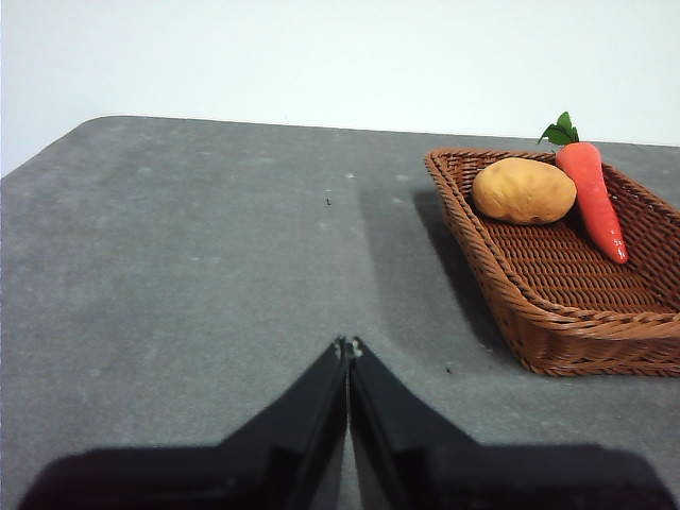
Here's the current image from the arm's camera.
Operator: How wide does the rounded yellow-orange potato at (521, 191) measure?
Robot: 6.0 centimeters
